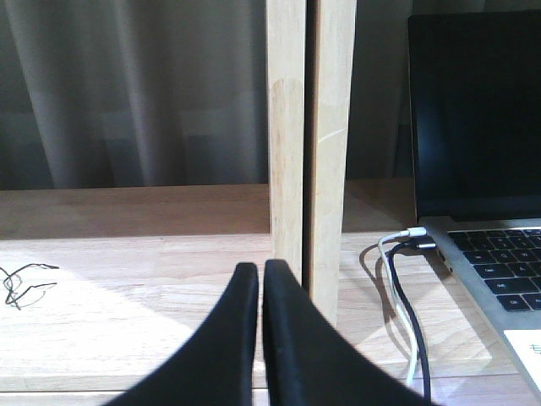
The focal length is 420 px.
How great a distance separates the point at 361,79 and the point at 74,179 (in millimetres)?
436

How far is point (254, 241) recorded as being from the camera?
0.434 metres

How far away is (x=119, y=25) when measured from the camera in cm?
53.4

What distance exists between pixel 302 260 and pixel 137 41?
0.408 m

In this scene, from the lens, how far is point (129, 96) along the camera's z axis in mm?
580

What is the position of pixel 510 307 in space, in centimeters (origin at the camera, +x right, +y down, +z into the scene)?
(19.0, 9.3, 32.2)

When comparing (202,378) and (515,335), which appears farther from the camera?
(515,335)

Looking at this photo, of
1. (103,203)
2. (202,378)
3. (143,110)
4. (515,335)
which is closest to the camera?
(202,378)

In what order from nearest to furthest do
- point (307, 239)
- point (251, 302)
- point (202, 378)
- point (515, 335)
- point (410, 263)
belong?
point (202, 378)
point (251, 302)
point (307, 239)
point (515, 335)
point (410, 263)

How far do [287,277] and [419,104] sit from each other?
15.62 inches

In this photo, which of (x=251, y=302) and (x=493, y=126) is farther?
(x=493, y=126)

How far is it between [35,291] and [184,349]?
0.355m

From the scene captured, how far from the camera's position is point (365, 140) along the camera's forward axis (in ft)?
1.998

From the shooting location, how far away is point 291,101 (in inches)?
8.38

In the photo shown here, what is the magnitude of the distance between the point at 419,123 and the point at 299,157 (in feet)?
0.892

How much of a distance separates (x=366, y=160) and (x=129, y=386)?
0.448 m

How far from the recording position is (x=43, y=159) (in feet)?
2.111

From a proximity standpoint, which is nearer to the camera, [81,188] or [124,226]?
[124,226]

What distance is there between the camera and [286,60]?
204mm

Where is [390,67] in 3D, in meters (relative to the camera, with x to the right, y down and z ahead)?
(0.173, -0.159, 0.565)

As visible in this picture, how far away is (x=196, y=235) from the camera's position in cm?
44.9

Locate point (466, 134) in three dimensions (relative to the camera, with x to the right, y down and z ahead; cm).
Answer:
(21.7, -5.4, 44.7)

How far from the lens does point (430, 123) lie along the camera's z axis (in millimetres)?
448
